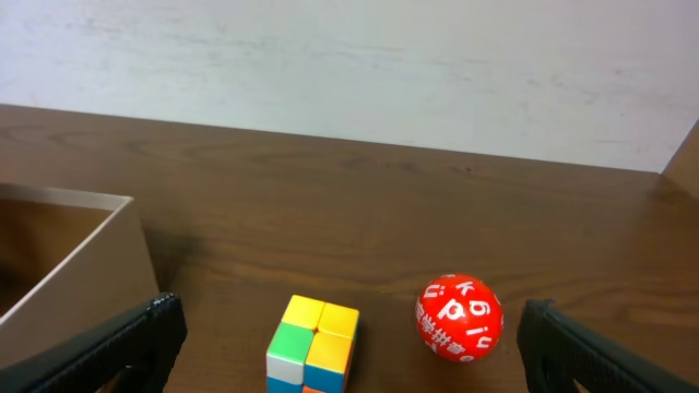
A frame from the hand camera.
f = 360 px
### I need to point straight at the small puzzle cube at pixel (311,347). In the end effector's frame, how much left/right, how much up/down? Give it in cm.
left by 2.1, then down by 10.4

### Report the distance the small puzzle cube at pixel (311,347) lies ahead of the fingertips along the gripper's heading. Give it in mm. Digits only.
86

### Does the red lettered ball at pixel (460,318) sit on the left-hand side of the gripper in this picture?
Nope

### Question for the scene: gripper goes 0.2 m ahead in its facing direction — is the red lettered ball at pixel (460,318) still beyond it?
Nope

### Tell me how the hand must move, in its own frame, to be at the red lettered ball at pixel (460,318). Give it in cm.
right by 7.7, then down by 10.5, then forward by 11.3

